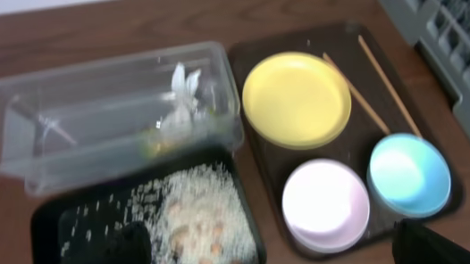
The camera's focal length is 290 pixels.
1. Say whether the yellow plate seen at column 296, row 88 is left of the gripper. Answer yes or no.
No
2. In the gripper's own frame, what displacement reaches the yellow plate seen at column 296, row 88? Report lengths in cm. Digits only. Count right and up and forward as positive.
4.7, -8.6, 43.0
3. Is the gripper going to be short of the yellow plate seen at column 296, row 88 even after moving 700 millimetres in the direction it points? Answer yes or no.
No
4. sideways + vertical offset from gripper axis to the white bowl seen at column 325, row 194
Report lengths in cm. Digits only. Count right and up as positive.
8.3, -20.2
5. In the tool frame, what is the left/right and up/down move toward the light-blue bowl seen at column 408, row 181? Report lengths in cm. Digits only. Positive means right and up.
21.9, -19.8
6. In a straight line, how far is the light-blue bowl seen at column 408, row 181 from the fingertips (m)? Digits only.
0.425
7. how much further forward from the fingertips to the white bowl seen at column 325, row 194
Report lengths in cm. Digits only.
27.7
